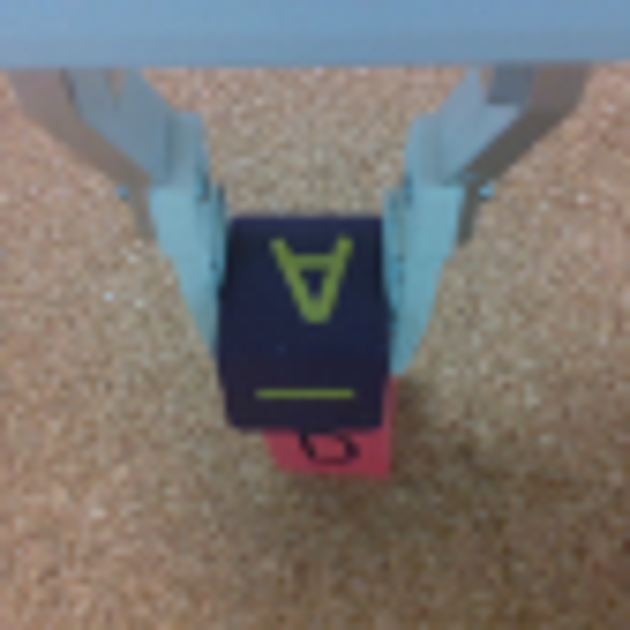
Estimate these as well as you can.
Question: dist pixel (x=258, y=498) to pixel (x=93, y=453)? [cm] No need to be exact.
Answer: 6 centimeters.

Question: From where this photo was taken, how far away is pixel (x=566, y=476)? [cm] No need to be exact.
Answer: 23 centimeters.

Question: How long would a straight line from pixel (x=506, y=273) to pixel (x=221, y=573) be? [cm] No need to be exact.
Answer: 13 centimeters.

